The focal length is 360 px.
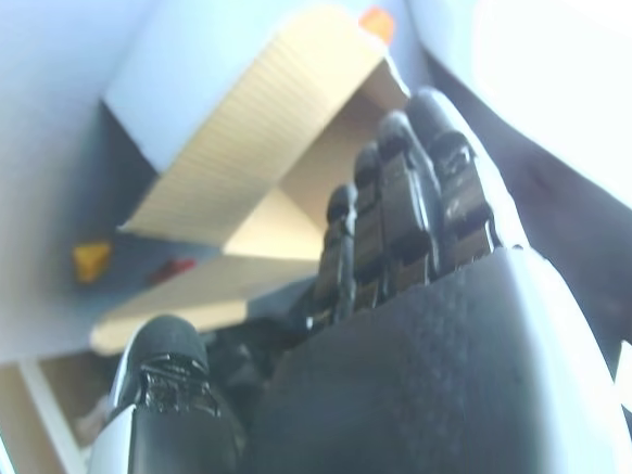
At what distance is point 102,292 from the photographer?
43.8cm

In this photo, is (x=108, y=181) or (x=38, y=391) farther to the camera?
(x=38, y=391)

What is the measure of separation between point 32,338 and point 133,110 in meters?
0.323

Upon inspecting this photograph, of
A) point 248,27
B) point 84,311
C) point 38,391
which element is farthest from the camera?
point 38,391

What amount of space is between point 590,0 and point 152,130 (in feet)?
1.079

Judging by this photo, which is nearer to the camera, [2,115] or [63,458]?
[2,115]

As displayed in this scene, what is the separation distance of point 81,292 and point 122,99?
0.252 meters

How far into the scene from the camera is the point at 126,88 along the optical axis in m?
0.260

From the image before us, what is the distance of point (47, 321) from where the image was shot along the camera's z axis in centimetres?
41.4

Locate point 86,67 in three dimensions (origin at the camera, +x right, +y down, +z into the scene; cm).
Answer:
(-15.5, -11.5, 25.7)

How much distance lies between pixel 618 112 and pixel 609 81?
0.037 m

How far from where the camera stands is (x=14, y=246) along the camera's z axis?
325 millimetres

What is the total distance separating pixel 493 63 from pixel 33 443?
0.834 metres

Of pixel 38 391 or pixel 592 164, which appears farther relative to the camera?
pixel 38 391

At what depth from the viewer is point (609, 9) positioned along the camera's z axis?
0.805ft

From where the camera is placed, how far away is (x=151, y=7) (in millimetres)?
253

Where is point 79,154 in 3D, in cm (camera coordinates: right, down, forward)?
(-18.5, -6.5, 29.9)

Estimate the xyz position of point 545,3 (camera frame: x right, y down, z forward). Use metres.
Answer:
(0.187, -0.191, 0.278)

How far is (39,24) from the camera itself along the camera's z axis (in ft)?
0.737

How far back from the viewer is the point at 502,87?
15.58 inches

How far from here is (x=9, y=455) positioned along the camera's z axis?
0.535m

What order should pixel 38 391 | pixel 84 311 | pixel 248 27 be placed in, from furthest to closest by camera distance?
pixel 38 391, pixel 84 311, pixel 248 27

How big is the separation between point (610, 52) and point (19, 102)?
43.9cm
